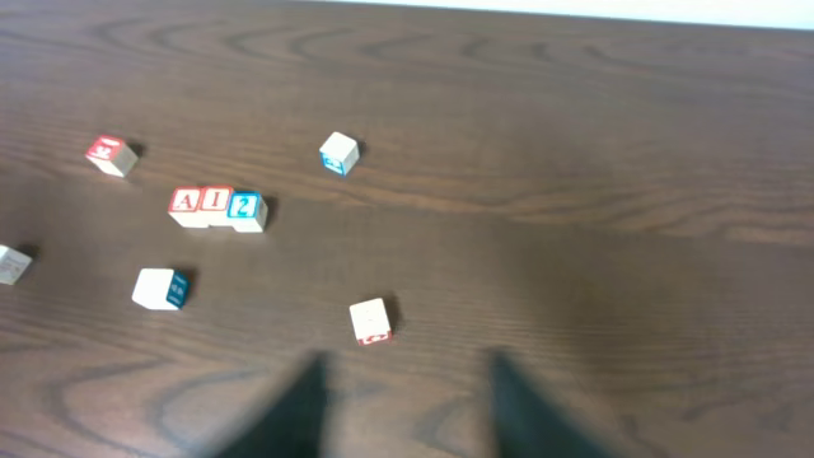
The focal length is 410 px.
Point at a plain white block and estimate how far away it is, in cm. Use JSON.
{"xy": [369, 313], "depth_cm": 36.2}
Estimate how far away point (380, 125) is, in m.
0.50
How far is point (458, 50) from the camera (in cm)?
55.6
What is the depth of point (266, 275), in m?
0.41
